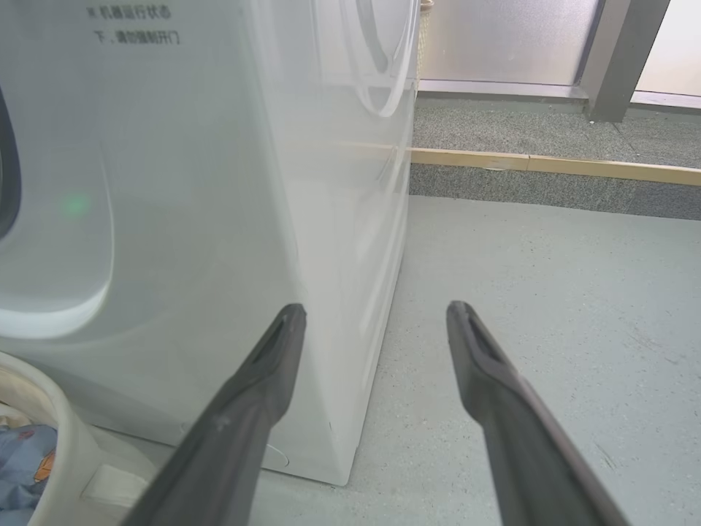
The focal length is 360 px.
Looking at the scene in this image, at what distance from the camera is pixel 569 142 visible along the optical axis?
77.6cm

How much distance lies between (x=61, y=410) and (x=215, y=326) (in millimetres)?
176

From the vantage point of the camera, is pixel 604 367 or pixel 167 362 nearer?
pixel 167 362

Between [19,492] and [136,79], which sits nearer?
[136,79]

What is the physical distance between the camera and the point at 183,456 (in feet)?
0.21

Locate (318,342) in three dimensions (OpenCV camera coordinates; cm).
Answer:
(-1.9, 4.6, 21.2)

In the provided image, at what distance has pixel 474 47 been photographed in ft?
2.94

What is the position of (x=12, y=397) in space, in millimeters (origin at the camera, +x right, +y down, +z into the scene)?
(-296, 118, 319)

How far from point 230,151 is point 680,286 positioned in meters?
0.80

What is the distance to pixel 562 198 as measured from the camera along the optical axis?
0.78 metres

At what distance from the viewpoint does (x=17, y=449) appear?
311 millimetres

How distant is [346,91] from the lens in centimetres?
19.1

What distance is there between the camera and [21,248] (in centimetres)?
24.1

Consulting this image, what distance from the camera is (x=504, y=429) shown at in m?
0.07

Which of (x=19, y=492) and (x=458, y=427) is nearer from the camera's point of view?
(x=19, y=492)

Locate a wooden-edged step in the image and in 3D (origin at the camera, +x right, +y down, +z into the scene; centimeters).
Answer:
(604, 171), at (54.4, -19.7, 72.3)

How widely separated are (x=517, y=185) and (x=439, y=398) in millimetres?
543
